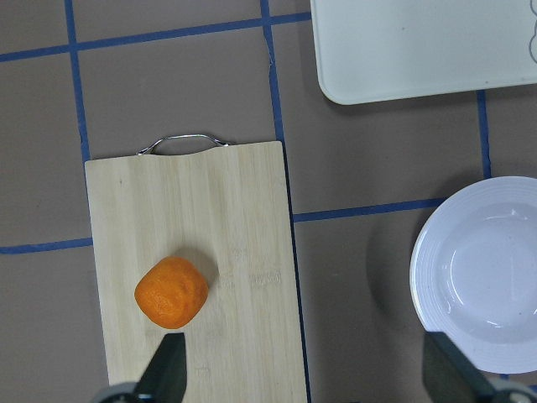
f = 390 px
the orange left-right relation to gripper = Left.
the orange along-axis offset from the fingertips = 24.6 cm.
